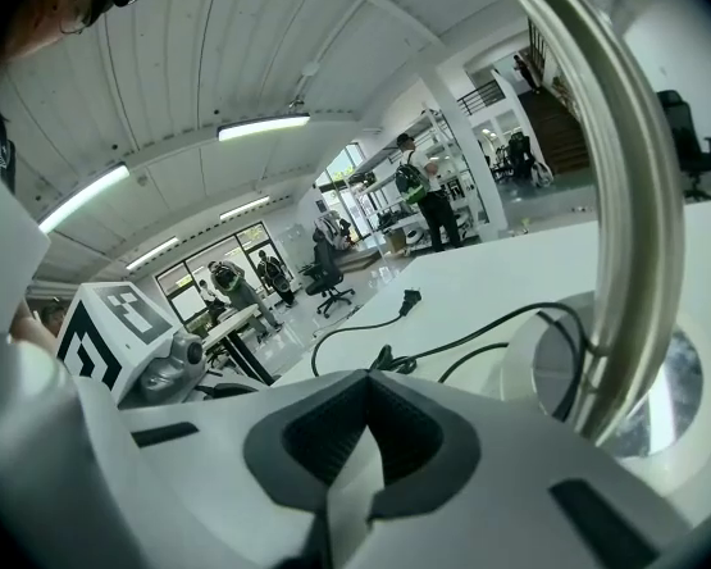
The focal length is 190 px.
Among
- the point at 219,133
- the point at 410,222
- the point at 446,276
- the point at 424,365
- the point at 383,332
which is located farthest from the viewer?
the point at 410,222

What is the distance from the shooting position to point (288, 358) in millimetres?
2221

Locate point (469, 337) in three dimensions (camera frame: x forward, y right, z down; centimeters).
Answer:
(17.0, 11.2, 5.4)

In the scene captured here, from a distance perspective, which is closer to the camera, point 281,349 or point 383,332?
point 383,332

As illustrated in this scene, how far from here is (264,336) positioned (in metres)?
3.289

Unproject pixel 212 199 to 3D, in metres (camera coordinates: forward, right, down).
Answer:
(3.172, -2.857, -1.649)

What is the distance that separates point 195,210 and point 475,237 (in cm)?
491.3

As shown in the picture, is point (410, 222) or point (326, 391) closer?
point (326, 391)

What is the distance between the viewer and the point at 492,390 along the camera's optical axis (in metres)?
0.116

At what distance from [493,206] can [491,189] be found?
25.7 centimetres

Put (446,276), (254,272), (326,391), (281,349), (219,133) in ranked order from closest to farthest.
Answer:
(326,391) → (446,276) → (219,133) → (281,349) → (254,272)

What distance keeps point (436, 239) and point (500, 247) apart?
215.8 cm

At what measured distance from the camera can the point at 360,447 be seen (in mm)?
130

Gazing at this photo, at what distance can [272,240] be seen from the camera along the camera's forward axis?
174.43 inches

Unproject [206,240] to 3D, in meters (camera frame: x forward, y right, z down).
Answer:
(3.990, -3.581, -1.028)

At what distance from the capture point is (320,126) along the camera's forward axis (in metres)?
2.710

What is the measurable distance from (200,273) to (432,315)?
5.377m

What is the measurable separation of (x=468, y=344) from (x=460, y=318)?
46 mm

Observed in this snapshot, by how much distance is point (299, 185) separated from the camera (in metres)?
4.249

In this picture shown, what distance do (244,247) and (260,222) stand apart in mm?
739

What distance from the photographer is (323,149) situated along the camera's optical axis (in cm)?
355.3

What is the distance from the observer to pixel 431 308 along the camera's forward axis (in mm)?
261

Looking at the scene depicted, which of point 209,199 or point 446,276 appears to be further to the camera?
point 209,199
